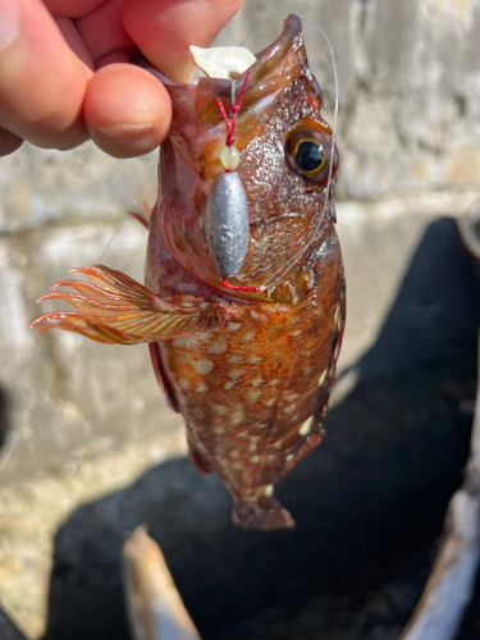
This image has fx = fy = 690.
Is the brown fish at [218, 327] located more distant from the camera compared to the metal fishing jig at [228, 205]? yes
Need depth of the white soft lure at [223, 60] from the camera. ~16.6 cm
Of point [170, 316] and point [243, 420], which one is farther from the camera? point [243, 420]
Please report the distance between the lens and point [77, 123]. ~16.8 cm
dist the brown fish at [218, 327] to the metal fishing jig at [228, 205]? ~4.4 cm
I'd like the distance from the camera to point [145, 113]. ~15.8 cm
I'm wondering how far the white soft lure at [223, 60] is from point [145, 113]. ~2.4 cm
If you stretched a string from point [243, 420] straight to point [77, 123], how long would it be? ~10.0 cm
